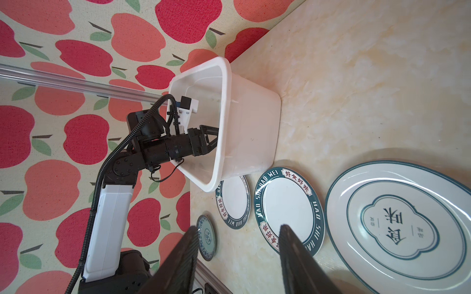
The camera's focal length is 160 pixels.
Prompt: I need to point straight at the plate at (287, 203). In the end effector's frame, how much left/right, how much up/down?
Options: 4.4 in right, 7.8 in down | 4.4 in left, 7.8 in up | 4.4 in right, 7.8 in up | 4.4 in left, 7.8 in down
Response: 4.4 in right, 7.8 in down

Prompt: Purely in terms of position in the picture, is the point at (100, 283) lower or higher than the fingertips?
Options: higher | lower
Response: lower

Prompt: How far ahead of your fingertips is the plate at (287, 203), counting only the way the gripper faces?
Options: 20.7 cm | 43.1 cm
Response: 20.7 cm

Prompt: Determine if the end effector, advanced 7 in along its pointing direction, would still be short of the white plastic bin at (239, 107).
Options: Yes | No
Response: Yes

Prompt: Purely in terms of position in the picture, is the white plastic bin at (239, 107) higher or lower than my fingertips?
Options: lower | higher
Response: higher

